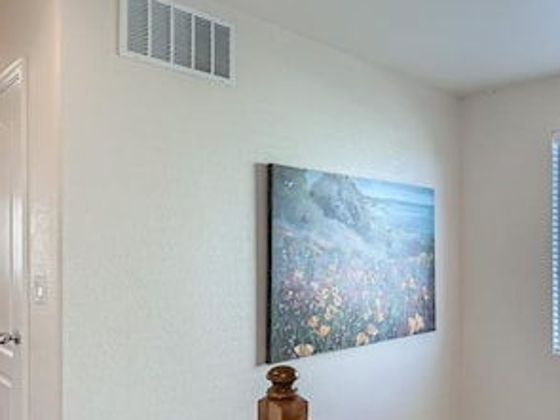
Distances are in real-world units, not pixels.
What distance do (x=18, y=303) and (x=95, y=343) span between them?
54 centimetres

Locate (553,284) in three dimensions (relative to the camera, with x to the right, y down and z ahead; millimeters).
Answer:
(1678, 457, 3151)

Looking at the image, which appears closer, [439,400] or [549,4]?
[549,4]

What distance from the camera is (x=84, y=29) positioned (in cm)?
202

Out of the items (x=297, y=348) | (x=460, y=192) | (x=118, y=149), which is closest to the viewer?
(x=118, y=149)

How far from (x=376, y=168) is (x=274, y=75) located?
871 millimetres

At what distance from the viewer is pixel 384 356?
3.04 m

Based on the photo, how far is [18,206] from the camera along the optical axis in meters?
2.30

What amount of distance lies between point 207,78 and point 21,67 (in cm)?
72

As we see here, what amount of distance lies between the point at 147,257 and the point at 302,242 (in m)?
0.81

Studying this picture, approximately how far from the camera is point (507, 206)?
340cm

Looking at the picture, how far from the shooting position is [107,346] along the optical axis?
6.43 feet

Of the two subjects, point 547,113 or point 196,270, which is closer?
point 196,270

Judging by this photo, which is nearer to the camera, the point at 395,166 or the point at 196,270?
the point at 196,270

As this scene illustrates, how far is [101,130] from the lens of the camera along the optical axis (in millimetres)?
2025

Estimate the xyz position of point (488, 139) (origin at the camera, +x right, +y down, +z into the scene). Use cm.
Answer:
(140, -46, 354)

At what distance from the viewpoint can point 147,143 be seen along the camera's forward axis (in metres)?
2.14

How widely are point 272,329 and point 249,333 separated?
0.11 m

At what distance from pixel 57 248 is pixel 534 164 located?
2773mm

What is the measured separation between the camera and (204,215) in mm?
2287

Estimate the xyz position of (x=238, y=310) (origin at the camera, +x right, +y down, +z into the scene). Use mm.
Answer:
(-180, 453, 2368)

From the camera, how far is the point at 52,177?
197 cm

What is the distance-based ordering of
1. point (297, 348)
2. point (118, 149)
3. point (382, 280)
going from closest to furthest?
point (118, 149) → point (297, 348) → point (382, 280)
